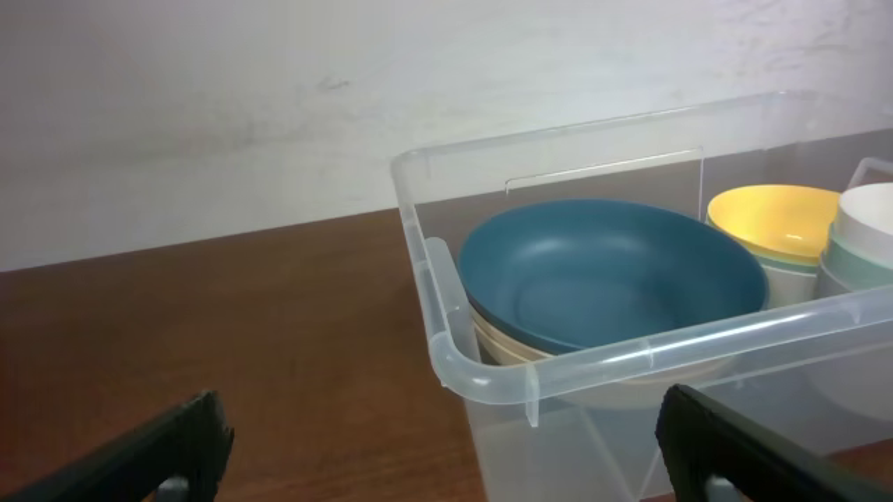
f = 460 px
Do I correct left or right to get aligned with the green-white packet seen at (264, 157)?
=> not found
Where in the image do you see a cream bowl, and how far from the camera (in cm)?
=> (516, 350), 26.3 centimetres
